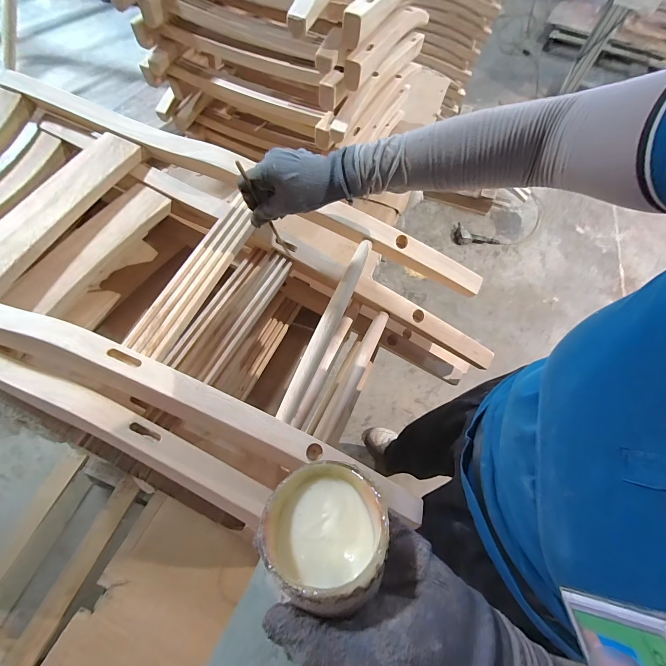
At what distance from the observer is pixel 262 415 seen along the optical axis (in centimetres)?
34.9

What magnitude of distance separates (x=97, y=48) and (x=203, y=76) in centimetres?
76.6

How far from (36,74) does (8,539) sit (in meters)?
1.520

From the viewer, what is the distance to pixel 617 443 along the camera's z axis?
18.8 centimetres

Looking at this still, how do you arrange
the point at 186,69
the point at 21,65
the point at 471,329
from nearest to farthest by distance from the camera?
the point at 186,69 → the point at 21,65 → the point at 471,329

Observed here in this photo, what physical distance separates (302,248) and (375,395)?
3.132 ft

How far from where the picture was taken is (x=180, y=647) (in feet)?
3.004

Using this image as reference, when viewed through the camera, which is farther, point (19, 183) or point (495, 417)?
point (19, 183)

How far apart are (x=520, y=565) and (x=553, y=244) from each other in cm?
201.2

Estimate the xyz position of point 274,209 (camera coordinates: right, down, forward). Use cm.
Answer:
(-6.9, -14.4, 36.0)

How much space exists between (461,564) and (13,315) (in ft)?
2.039

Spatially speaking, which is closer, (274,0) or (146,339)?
(146,339)

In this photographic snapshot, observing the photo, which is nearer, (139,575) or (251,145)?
(251,145)

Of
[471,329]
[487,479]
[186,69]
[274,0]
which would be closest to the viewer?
[487,479]

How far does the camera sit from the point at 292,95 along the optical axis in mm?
642

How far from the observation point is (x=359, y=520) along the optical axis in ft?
0.724

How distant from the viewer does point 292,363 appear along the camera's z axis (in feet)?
1.966

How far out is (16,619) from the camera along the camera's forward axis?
103.8 cm

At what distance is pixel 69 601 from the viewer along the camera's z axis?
946 mm

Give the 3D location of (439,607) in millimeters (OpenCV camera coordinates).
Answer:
(65, 168, 188)

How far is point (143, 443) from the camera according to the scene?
0.351m

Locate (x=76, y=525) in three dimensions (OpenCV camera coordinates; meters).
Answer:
(-1.024, 0.770, 1.226)

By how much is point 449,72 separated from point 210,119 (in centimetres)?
145.9
